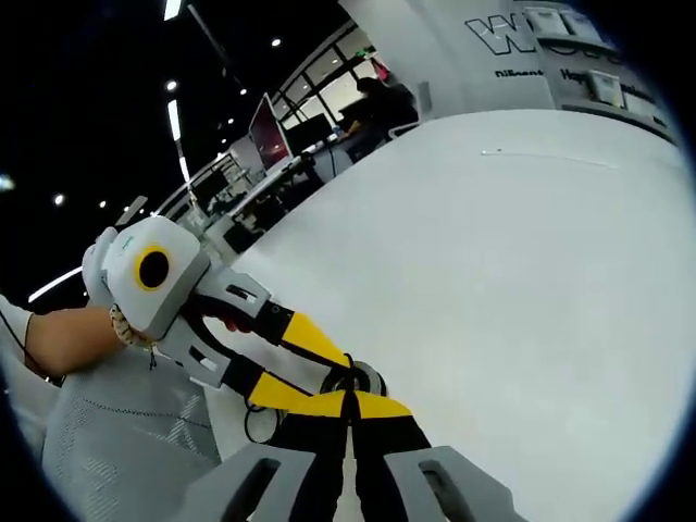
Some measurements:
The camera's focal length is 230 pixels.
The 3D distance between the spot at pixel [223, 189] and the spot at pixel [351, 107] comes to 206 cm.
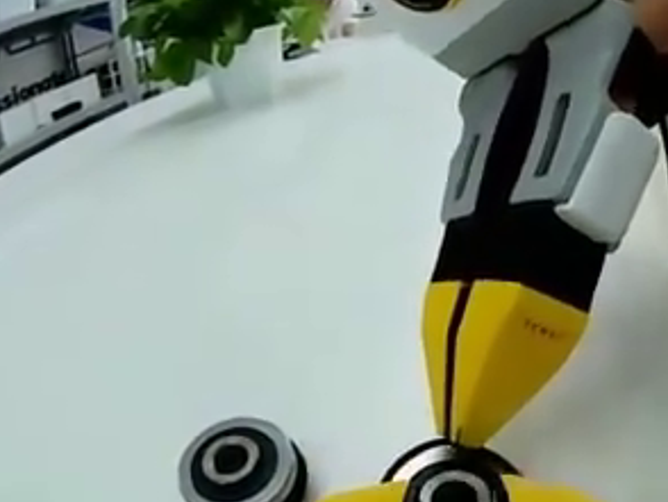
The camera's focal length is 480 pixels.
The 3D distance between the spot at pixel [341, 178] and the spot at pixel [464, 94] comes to 22 cm.
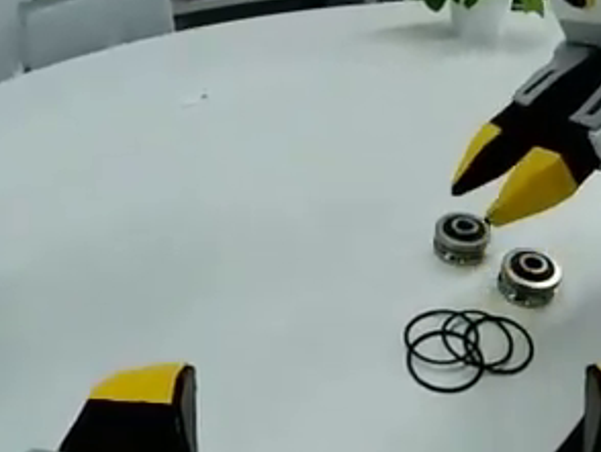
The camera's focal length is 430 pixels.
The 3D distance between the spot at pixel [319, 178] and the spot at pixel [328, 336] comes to 18 cm.
